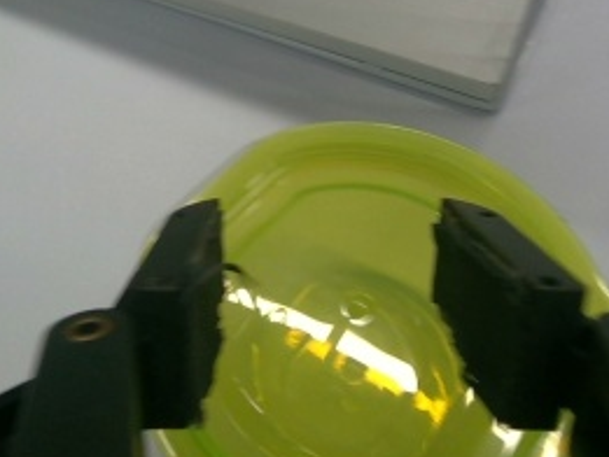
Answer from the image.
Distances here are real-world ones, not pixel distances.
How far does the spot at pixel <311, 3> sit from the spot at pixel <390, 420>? Around 19.3 centimeters.
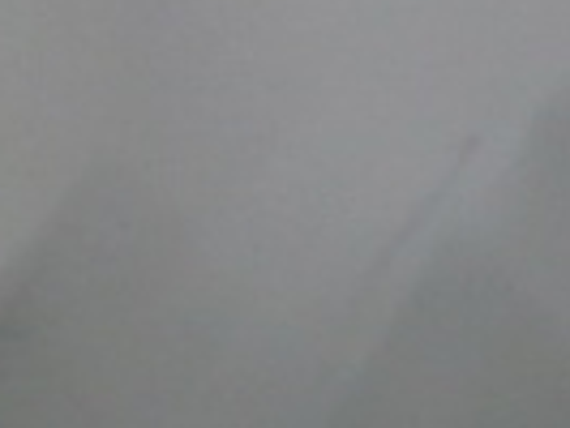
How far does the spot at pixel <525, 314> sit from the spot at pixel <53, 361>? Around 6.0 centimeters.
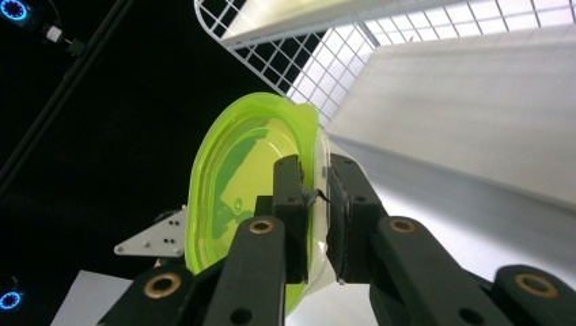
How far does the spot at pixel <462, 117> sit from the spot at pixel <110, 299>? Around 127.4 centimeters.
